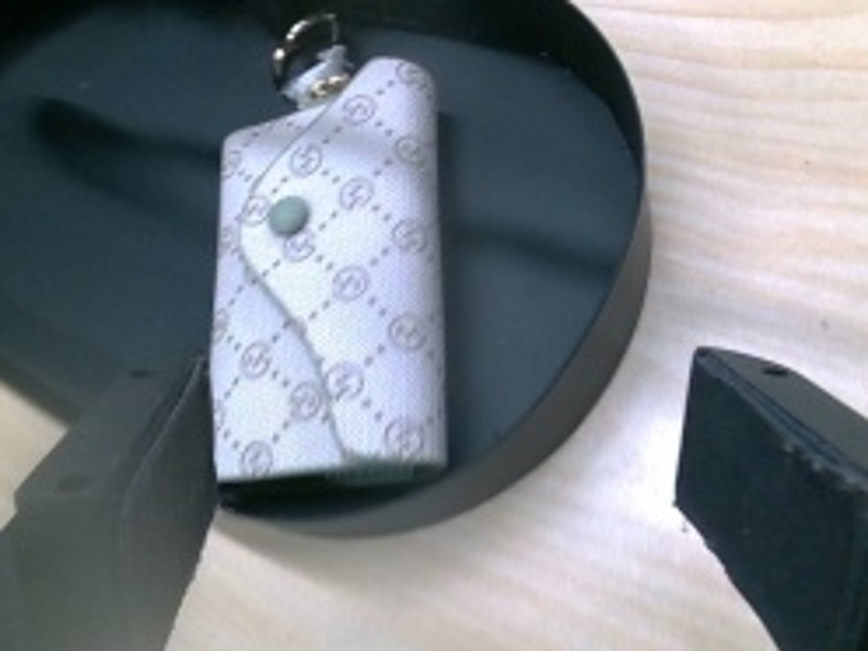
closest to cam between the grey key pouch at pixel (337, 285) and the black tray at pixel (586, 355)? The nearer one is the black tray.
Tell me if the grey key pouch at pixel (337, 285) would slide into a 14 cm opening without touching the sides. yes
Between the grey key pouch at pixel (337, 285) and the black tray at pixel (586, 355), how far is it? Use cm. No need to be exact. ~6 cm
